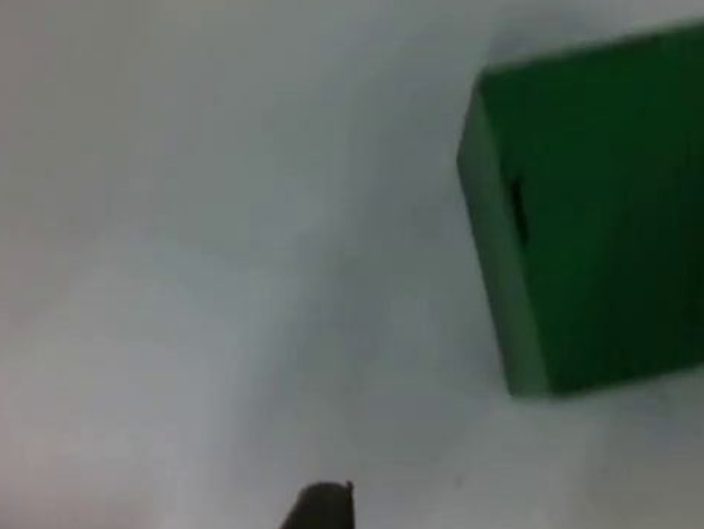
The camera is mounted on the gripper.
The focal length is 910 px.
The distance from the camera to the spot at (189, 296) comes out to 18.8 centimetres.
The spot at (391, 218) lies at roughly 19.0 centimetres from the camera.
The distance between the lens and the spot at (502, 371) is 18.4 centimetres.
